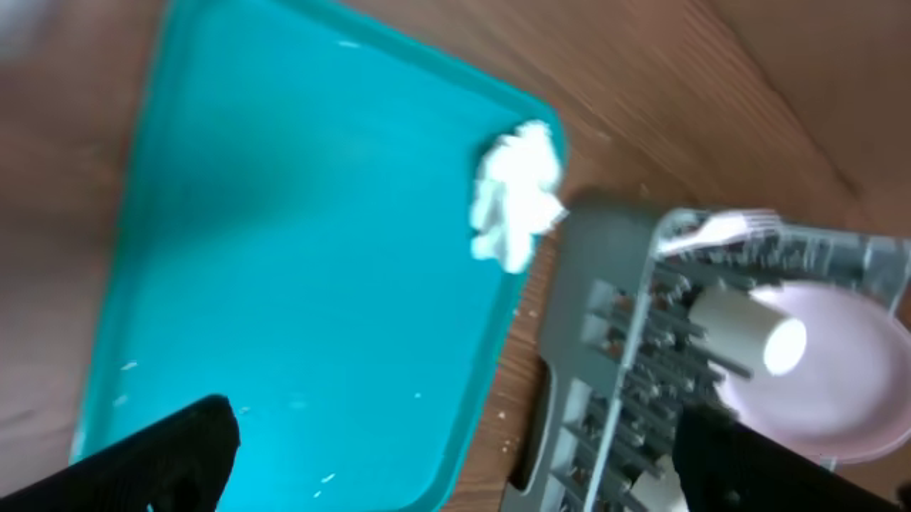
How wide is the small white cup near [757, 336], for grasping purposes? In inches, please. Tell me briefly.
In reality, the small white cup near [757, 336] is 2.5 in wide.
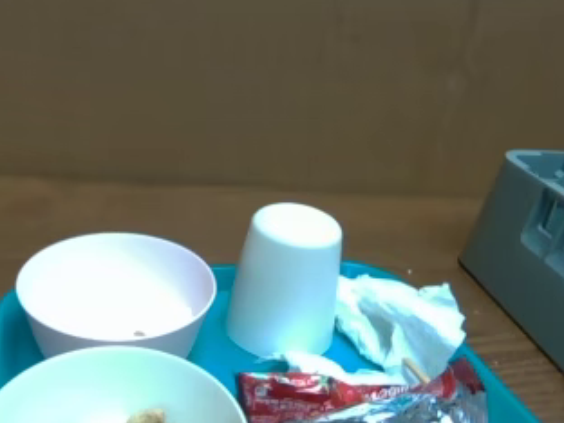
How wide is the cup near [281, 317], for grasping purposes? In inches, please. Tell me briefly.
In reality, the cup near [281, 317] is 2.5 in wide.
